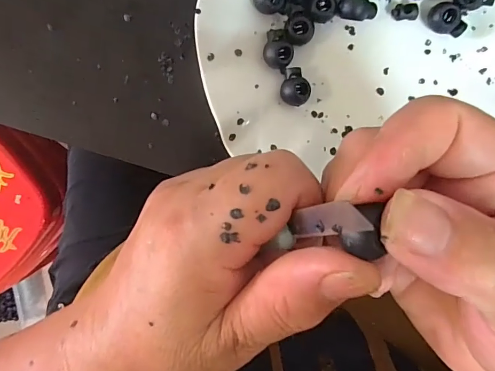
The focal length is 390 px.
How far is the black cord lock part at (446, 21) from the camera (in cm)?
20.6
